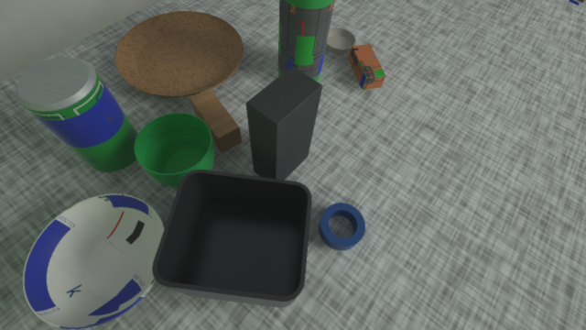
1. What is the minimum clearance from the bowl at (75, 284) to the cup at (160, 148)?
~26 mm
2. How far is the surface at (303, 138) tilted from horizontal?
~90°
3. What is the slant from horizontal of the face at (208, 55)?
~0°
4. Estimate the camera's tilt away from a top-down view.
~29°
